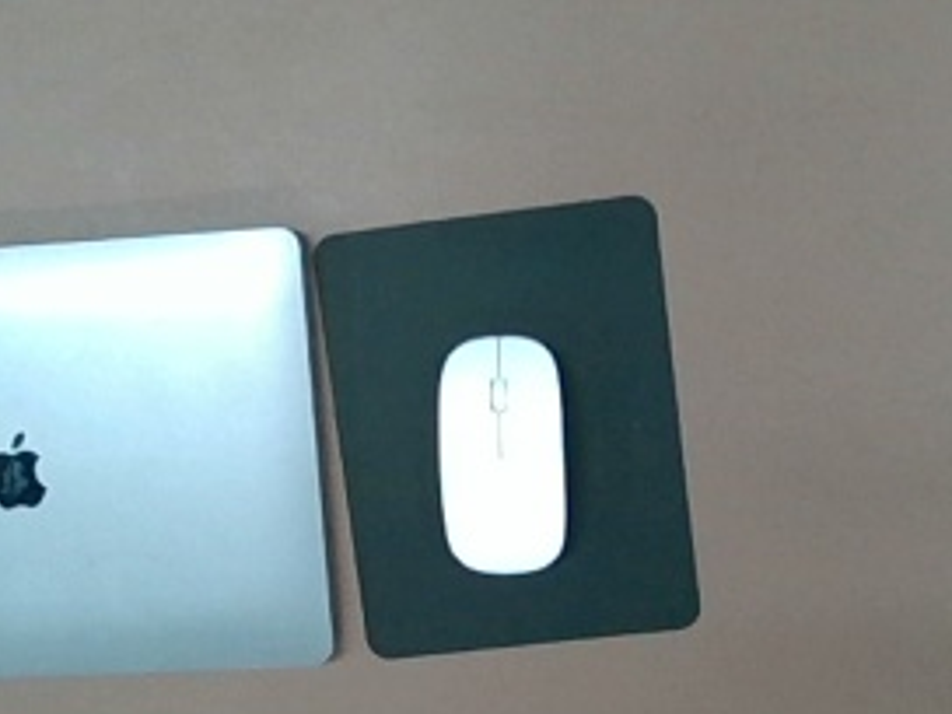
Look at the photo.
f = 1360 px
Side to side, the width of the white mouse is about 57 mm.
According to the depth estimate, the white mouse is 633 mm from the camera.
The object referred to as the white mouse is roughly 109 mm long.
